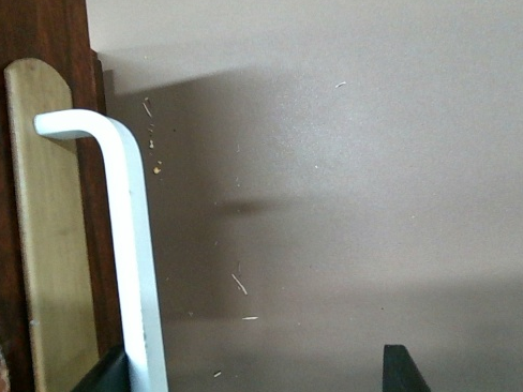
From this vantage point, how far off is pixel x=466, y=7 (cm)?
24 centimeters
Kindly provide the distance between the handle near x=135, y=256 and pixel x=466, y=7. I need it in cm.
24 centimeters
Can you measure pixel x=215, y=167 to pixel x=286, y=252 (cm)?
8 centimeters
How far away from the viewer does the handle near x=135, y=256 sit (cm)?
14 centimeters
